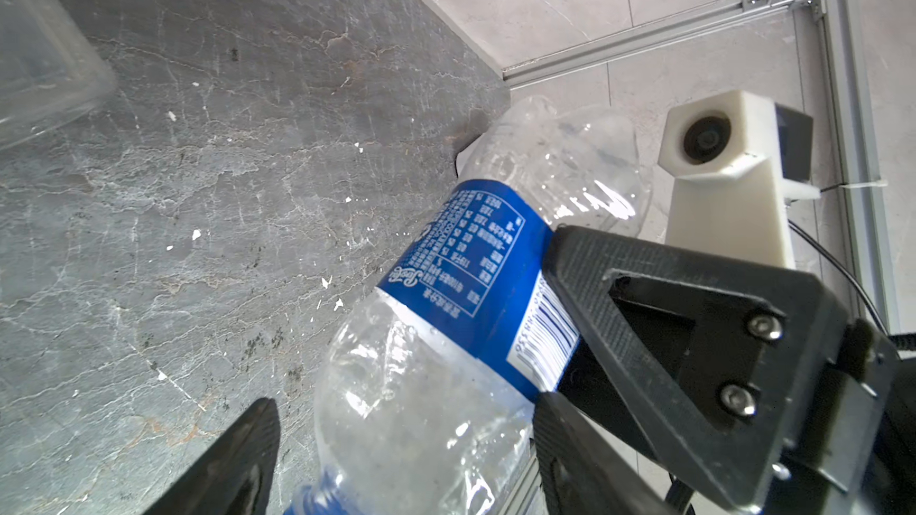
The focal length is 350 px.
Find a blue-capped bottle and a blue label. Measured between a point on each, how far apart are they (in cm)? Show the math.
Blue-capped bottle: pixel (459, 337), depth: about 9.2 cm
Blue label: pixel (463, 278), depth: about 9.6 cm
Gap across the image: about 1.4 cm
Depth gap = 9.6 - 9.2 = 0.4 cm
Distance = sqrt(gap across the image^2 + depth gap^2) = sqrt(1.4^2 + 0.4^2) = 1.5 cm
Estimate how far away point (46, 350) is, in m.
0.167
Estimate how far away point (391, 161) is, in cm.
39.5
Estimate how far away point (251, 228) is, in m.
0.255
